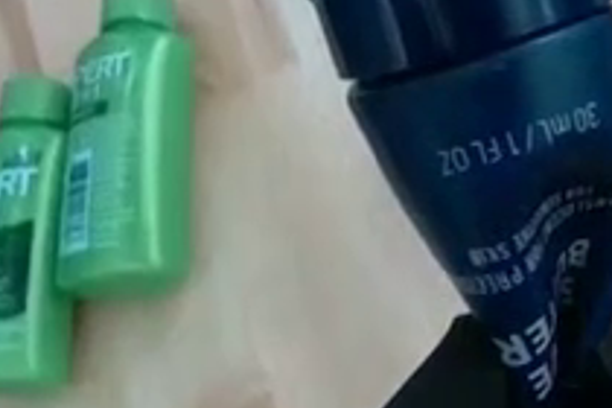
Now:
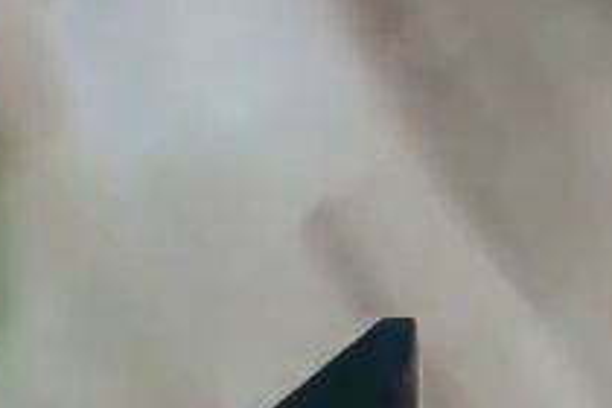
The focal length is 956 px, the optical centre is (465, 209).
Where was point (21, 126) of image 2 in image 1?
[240, 62]
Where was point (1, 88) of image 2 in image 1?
[223, 19]
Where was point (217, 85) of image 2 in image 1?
hidden
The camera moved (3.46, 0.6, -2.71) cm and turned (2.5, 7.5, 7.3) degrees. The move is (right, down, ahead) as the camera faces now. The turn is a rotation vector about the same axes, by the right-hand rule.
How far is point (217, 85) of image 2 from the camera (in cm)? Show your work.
In image 1: hidden, so can't triangulate
Estimated depth ≈ 30.6 cm
